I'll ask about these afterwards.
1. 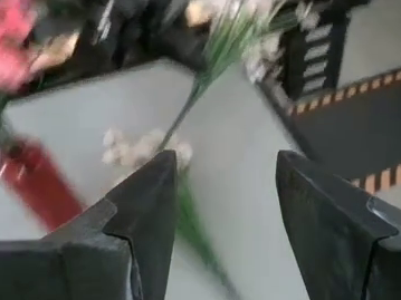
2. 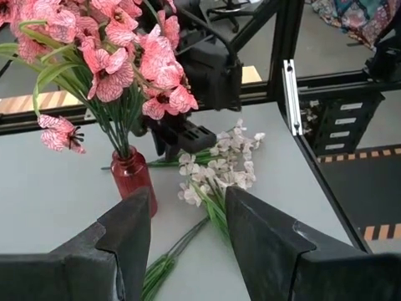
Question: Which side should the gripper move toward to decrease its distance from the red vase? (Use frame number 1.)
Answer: Left

